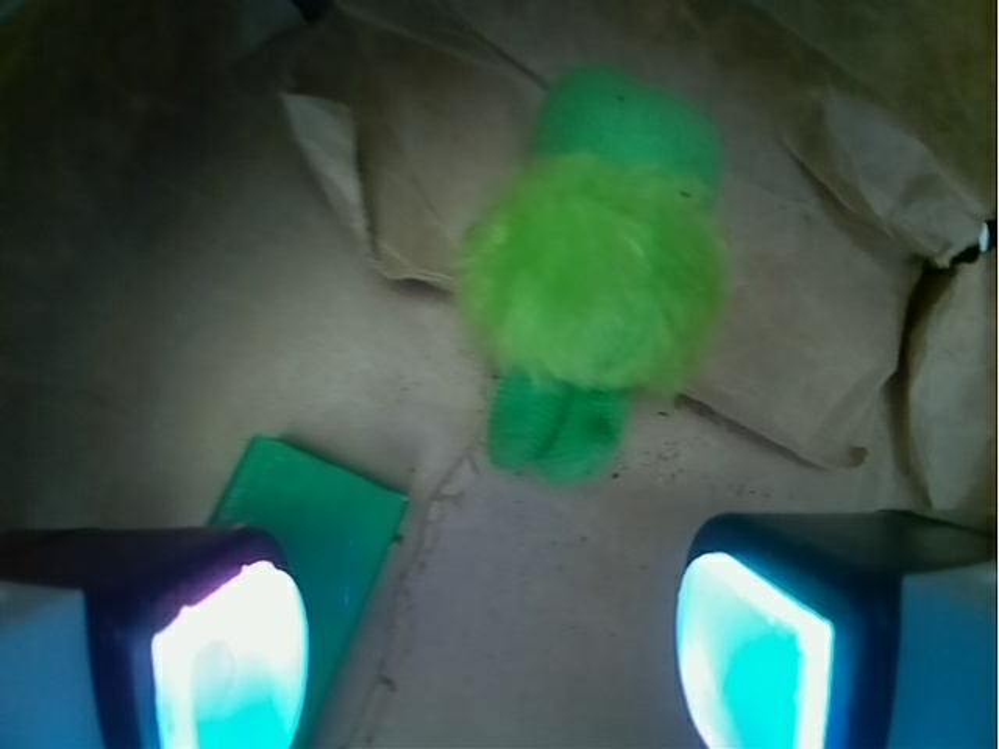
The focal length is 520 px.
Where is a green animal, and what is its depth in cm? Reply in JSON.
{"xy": [600, 297], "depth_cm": 7.7}
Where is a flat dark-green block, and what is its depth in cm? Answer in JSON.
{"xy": [311, 521], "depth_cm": 8.7}
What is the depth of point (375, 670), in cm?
10.0
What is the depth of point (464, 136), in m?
0.114
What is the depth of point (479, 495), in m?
0.108
